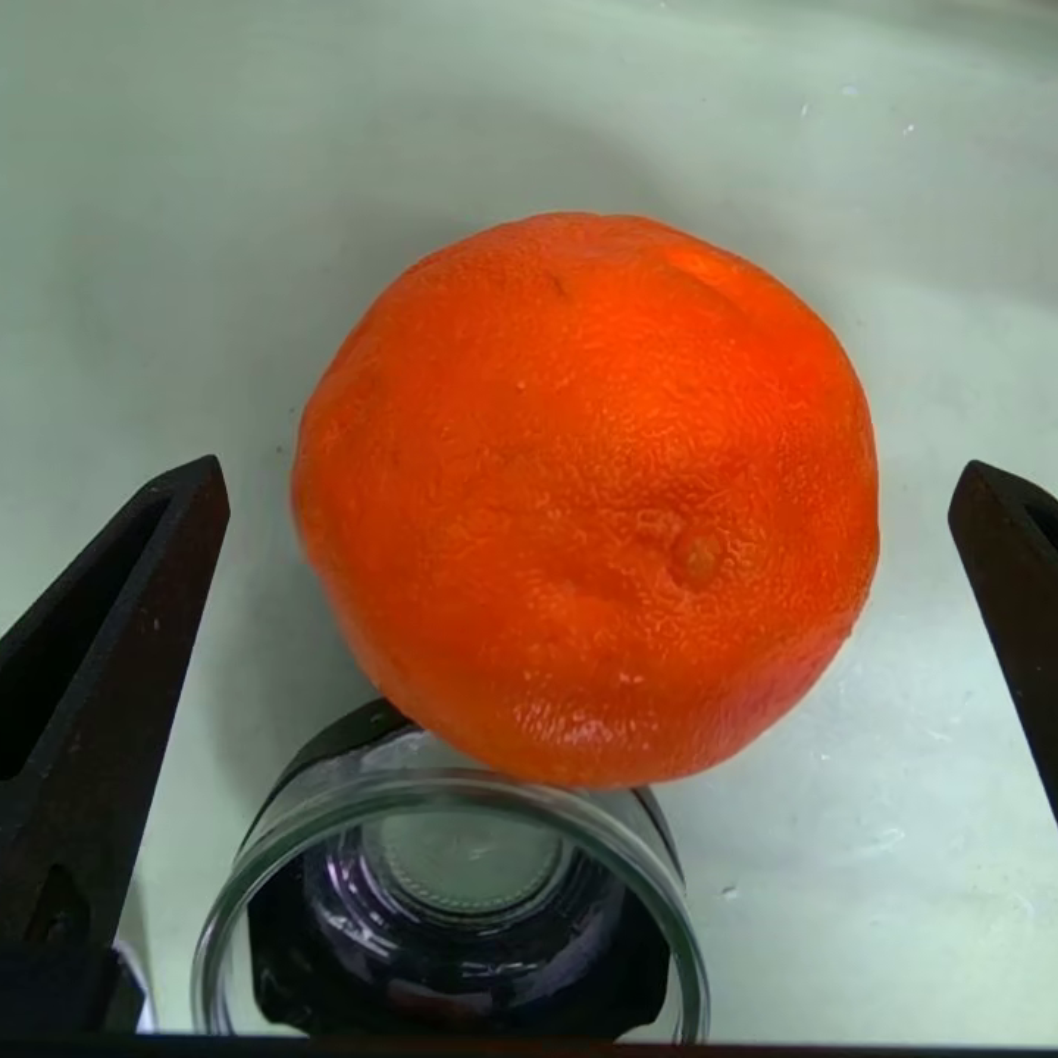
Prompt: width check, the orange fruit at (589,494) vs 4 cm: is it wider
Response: Yes

